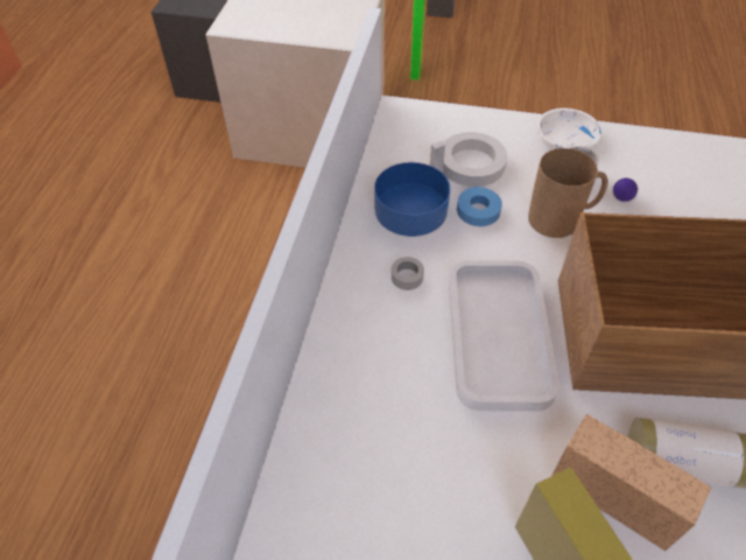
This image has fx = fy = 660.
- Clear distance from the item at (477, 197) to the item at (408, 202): 1.4cm
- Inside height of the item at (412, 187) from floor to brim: 4.4cm
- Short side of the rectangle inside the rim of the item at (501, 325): 11.2cm
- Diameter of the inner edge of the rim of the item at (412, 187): 11.8cm
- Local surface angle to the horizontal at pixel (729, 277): 90 deg
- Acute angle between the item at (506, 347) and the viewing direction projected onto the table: 1 deg
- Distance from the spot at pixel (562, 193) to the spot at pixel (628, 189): 16.6cm
